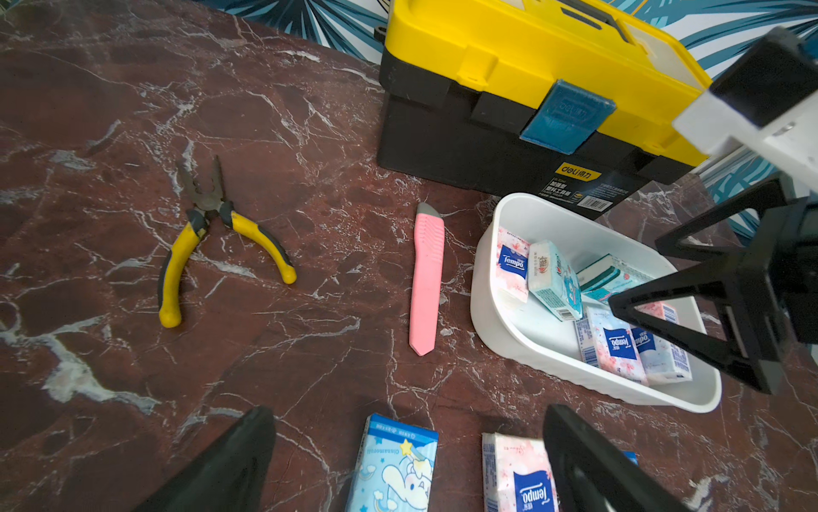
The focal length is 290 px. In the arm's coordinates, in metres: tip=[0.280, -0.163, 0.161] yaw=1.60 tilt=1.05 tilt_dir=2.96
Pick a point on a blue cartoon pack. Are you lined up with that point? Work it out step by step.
Blue cartoon pack: at (398, 449)
Spot straight below the gripper: (341, 431)
Offset right in the picture: about 0.037 m
Offset up in the picture: about -0.011 m
Picture right, in the arm's axes = (cos(yaw), sin(yaw)) = (cos(1.60), sin(1.60)) = (-0.029, 1.000)
Picture up, in the arm's axes = (-sin(yaw), cos(yaw)) = (-1.000, -0.029)
Move = offset right * picture right + offset up * picture up = 0.037 * (-0.029, 1.000) + (-0.011) * (-1.000, -0.029) = (0.010, 0.037) m
Goal = tip + move = (0.280, -0.163) + (0.010, 0.037) = (0.290, -0.126) m
Distance to move = sqrt(0.010^2 + 0.037^2) = 0.038 m
Lined up (within 0.02 m)? 0.038 >= 0.02, so no
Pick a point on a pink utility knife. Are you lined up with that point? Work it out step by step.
Pink utility knife: at (430, 235)
Spot straight below the gripper: (341, 431)
Offset right in the picture: about 0.072 m
Offset up in the picture: about 0.171 m
Picture right, in the arm's axes = (cos(yaw), sin(yaw)) = (cos(1.60), sin(1.60)) = (-0.029, 1.000)
Picture up, in the arm's axes = (-sin(yaw), cos(yaw)) = (-1.000, -0.029)
Move = offset right * picture right + offset up * picture up = 0.072 * (-0.029, 1.000) + 0.171 * (-1.000, -0.029) = (-0.173, 0.067) m
Goal = tip + move = (0.280, -0.163) + (-0.173, 0.067) = (0.107, -0.096) m
Distance to move = sqrt((-0.173)^2 + 0.067^2) = 0.186 m
Lined up (within 0.02 m)? 0.186 >= 0.02, so no
